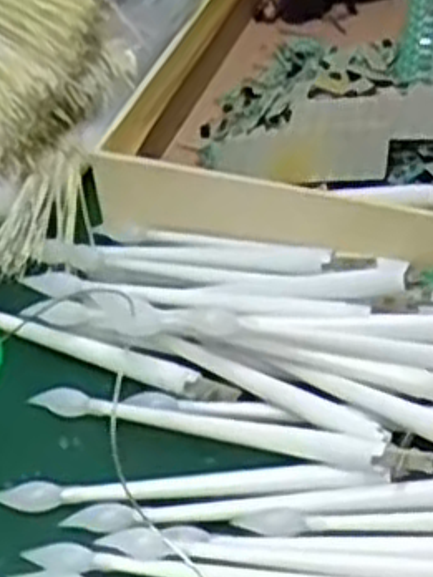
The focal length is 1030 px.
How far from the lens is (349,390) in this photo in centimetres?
39.2

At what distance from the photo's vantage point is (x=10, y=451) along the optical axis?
40.2 cm

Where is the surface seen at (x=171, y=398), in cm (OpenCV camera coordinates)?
(-1.7, 4.3, 40.5)

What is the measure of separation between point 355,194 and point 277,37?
7.44 inches

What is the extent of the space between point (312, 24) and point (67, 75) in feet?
0.550

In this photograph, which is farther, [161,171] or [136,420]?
[161,171]

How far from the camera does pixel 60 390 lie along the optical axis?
41.5 centimetres

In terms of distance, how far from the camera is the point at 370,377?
39.1cm

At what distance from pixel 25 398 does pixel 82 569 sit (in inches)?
3.53

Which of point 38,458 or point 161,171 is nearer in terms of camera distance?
point 38,458

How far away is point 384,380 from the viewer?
390 mm

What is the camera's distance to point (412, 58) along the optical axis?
52.5 centimetres

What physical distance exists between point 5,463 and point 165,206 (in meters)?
0.134

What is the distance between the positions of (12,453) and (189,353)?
7.8 cm

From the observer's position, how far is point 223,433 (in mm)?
392

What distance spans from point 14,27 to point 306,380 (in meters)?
0.212

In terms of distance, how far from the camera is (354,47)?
558mm

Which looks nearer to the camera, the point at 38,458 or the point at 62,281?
the point at 38,458

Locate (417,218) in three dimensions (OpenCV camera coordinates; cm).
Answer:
(8.2, -2.9, 42.4)

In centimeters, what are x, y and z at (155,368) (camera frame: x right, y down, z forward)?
(-2.4, 3.2, 41.7)

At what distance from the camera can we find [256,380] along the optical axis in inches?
15.82
